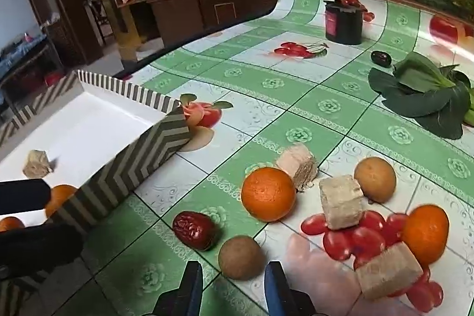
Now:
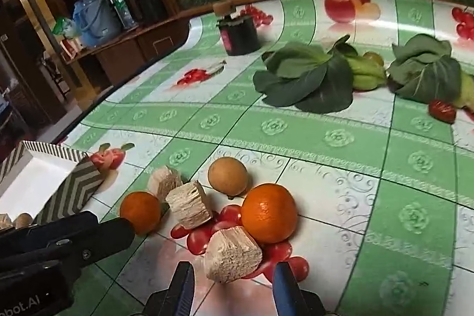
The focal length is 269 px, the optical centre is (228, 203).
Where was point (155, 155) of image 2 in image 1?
[265, 125]
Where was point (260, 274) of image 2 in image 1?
[404, 294]
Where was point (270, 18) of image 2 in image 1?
[371, 15]
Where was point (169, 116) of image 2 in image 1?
[274, 84]
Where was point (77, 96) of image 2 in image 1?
[120, 41]
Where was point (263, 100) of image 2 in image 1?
[382, 102]
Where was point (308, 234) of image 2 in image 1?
[442, 261]
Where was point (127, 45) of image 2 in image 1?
[186, 1]
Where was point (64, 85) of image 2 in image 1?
[107, 29]
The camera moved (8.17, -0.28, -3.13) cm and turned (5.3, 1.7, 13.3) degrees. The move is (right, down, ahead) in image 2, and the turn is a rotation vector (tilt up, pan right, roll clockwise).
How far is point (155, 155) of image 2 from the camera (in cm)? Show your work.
In image 1: (265, 125)
Lens distortion: small
With the camera's turn undone = (265, 125) rotated by (-5.3, -1.7, -13.3) degrees = (241, 146)
Disparity in x = 241 - 155 = 86 px
Pixels from centre = 241 - 228 = 13 px
Depth = (focal length * move right - pixels from centre * move ahead) / disparity = (269 * 8.17 - 13 * (-3.13)) / 86 = (2197.73 - (-40.69)) / 86 = 2238.42 / 86 = 26.0 cm
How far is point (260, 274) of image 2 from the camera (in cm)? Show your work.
In image 1: (404, 294)
Lens distortion: too large to triangulate
Depth: about 14.4 cm
